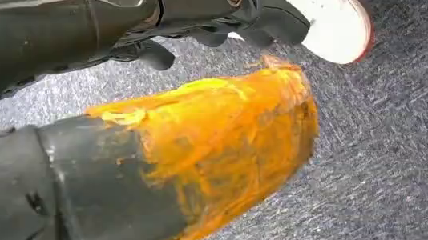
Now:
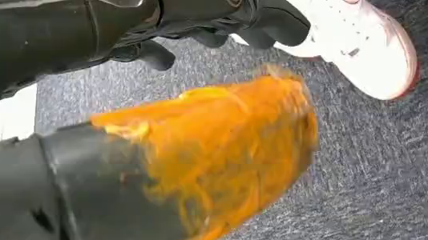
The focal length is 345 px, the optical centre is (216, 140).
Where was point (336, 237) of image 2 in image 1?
[324, 207]
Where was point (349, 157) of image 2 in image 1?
[324, 128]
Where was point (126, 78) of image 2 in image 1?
[91, 95]
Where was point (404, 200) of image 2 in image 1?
[381, 158]
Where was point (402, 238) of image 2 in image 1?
[386, 193]
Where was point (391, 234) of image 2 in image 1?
[375, 192]
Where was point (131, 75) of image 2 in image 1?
[96, 91]
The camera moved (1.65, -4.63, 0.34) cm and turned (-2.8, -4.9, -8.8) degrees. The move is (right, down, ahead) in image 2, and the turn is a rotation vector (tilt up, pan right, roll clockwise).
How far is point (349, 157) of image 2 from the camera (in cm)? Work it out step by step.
Same point in image 1: (324, 128)
Lens distortion: small
Without the rotation = (324, 128) rotated by (2.8, 4.9, 8.8) degrees = (359, 130)
Disparity in y = 130 - 157 = -27 px
Pixels from centre = 130 - 140 = -10 px
Depth = (focal length * move down - pixels from centre * move ahead) / disparity = (345 * (-4.63) - (-10) * 0.34) / (-27) = (-1597.35 - (-3.4)) / (-27) = -1593.95 / (-27) = 59.0 cm
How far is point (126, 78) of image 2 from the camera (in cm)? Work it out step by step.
Same point in image 1: (91, 95)
Lens distortion: small
Without the rotation = (91, 95) rotated by (2.8, 4.9, 8.8) degrees = (132, 63)
Disparity in y = 63 - 78 = -15 px
Pixels from centre = 63 - 140 = -77 px
Depth = (focal length * move down - pixels from centre * move ahead) / disparity = (345 * (-4.63) - (-77) * 0.34) / (-15) = (-1597.35 - (-26.18)) / (-15) = -1571.17 / (-15) = 104.7 cm
